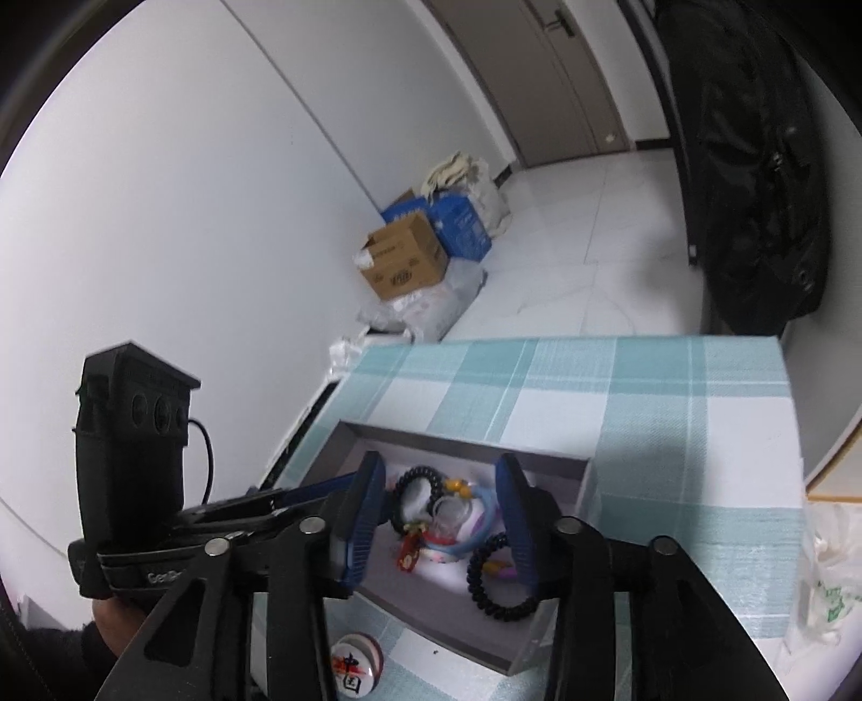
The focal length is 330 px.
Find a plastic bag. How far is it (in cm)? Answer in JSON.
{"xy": [432, 310], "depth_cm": 106.1}
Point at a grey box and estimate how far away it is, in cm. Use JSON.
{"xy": [429, 599], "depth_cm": 16.8}
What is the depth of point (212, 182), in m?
0.717
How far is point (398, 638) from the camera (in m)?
0.159
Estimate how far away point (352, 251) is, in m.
1.169
